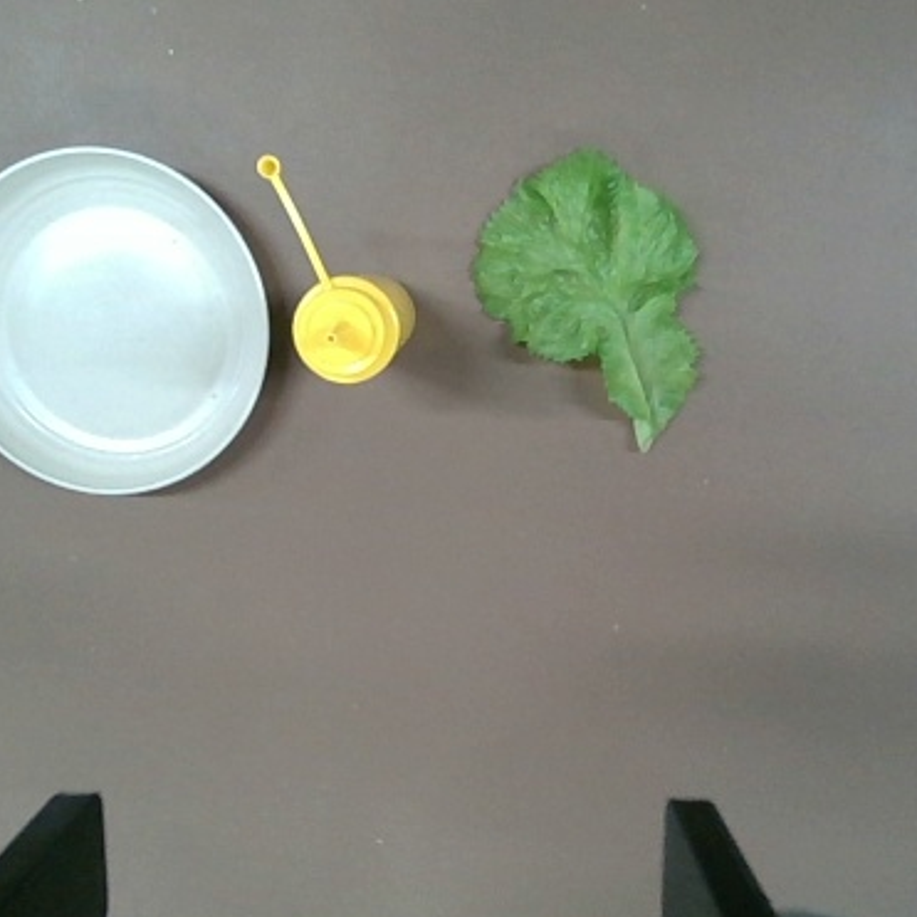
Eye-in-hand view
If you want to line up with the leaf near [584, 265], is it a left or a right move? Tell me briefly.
From what I can see, right.
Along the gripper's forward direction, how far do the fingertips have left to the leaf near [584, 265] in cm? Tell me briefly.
Roughly 39.3 cm ahead of the tips.
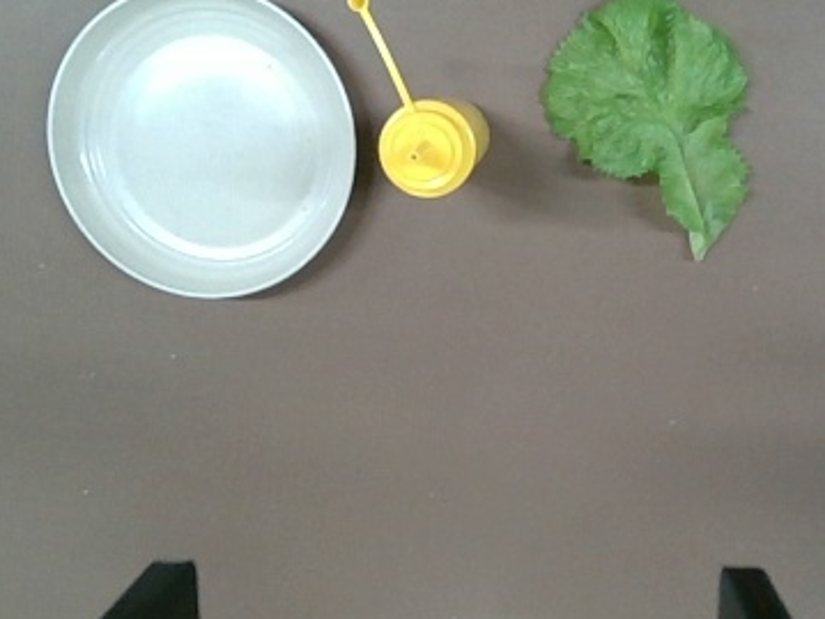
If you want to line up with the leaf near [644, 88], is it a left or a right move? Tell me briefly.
From what I can see, right.
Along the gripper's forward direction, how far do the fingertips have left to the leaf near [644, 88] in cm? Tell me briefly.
Roughly 40.2 cm ahead of the tips.
